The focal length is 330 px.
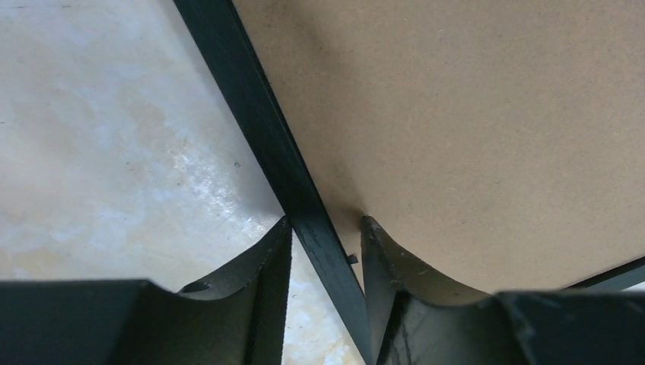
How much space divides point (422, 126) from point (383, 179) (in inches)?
1.13

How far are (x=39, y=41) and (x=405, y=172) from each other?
0.481 ft

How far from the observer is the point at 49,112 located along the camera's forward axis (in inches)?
4.79

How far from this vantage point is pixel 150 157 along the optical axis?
0.441 feet

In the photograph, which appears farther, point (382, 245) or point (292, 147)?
point (292, 147)

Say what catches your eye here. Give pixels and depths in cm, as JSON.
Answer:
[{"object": "board", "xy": [471, 114], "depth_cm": 14.2}, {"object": "black rail", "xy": [259, 122], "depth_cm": 12.9}]

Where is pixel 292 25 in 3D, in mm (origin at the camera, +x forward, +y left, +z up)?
(119, 13, 57)

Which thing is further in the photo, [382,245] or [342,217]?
[342,217]

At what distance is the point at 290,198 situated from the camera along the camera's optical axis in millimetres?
145

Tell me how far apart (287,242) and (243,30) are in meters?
0.078

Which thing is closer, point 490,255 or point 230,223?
point 230,223

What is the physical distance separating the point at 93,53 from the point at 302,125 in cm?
7.9

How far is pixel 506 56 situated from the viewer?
0.133m

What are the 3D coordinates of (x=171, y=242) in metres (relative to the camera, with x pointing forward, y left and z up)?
(0.152, 0.073, -0.028)

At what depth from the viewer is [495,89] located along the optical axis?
0.455ft

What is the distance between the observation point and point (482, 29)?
128 millimetres

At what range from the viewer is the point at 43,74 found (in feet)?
0.381

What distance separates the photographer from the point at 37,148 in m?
0.126
